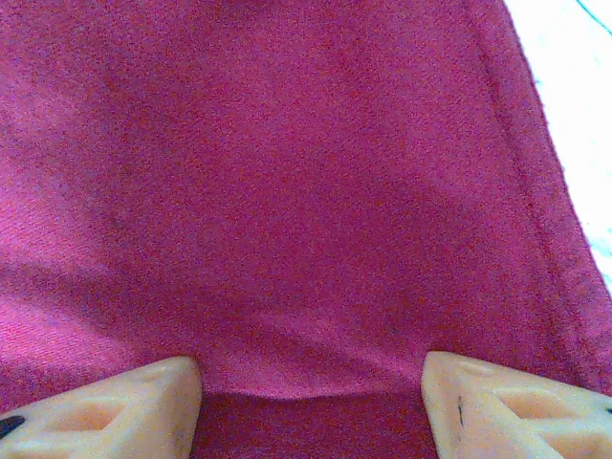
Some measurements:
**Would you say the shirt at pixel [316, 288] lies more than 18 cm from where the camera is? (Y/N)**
N

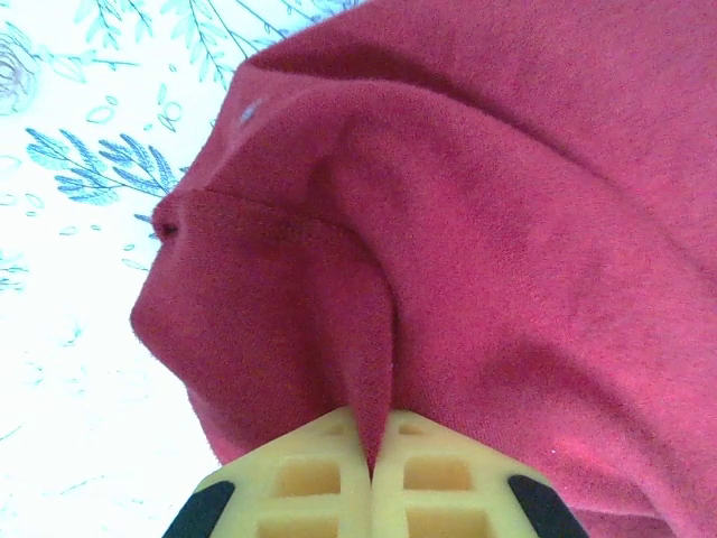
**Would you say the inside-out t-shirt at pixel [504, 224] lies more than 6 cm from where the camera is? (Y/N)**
Y

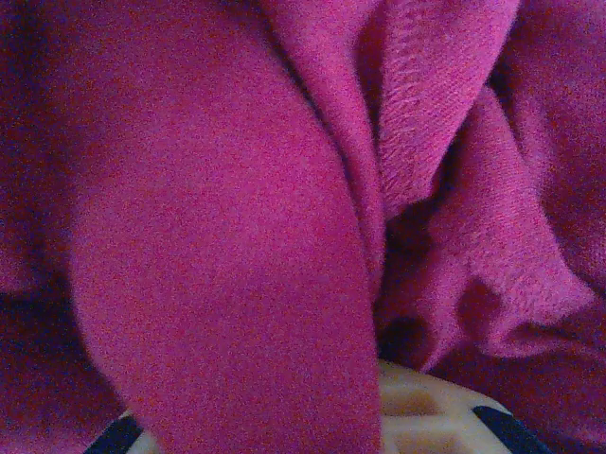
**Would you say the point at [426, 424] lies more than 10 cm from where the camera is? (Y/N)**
N

